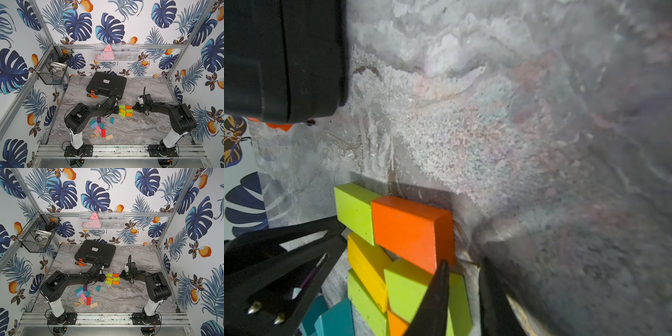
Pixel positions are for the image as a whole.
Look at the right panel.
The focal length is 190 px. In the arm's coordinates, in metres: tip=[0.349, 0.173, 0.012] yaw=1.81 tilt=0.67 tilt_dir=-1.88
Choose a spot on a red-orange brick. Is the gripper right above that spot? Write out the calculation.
Red-orange brick: at (411, 228)
Going straight down, the gripper lands at: (473, 263)
Error right in the image ~ -0.030 m
Error up in the image ~ 0.016 m
Image right, in the arm's axes = (cos(yaw), sin(yaw)) = (cos(1.81), sin(1.81)) = (-0.237, 0.972)
Image up, in the arm's axes = (-sin(yaw), cos(yaw)) = (-0.972, -0.237)
Move = error right * image right + error up * image up = -0.030 * (-0.237, 0.972) + 0.016 * (-0.972, -0.237) = (-0.008, -0.033) m
Goal = tip + move = (0.349, 0.173) + (-0.008, -0.033) = (0.341, 0.140) m
Length of the move = sqrt((-0.008)**2 + (-0.033)**2) = 0.034 m
Lined up (within 0.02 m)? 0.034 >= 0.02, so no
